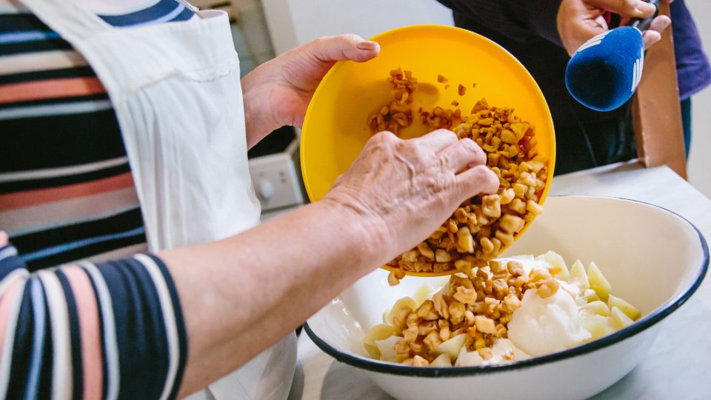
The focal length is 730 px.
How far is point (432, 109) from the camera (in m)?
0.756
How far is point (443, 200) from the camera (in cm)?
56.1
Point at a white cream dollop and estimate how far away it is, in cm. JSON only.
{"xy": [546, 324], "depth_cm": 61.8}
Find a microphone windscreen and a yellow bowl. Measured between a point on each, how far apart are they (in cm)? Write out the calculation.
Microphone windscreen: pixel (606, 69), depth ≈ 65.9 cm
Yellow bowl: pixel (425, 63), depth ≈ 71.9 cm
Gap in the image plane ≈ 16.0 cm
Depth gap = 71.9 - 65.9 = 6.0 cm
Distance = √(gap in the image plane² + depth gap²) = √(16.0² + 6.0²) = 17.1 cm
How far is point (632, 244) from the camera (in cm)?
71.4
